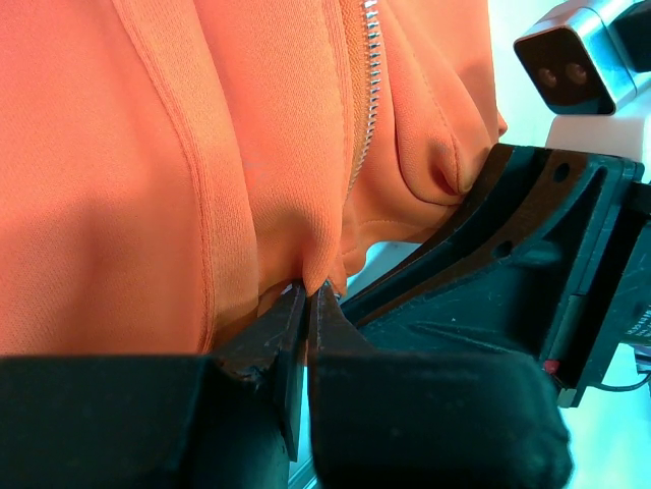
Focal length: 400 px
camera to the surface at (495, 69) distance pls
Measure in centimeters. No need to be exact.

35 centimeters

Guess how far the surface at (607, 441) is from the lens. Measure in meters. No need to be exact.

0.51 meters

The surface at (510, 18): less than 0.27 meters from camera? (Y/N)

N

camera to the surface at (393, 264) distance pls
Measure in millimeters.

225 millimeters

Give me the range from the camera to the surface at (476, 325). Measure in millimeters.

155 millimeters

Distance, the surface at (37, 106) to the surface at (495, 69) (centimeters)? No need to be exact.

36 centimeters

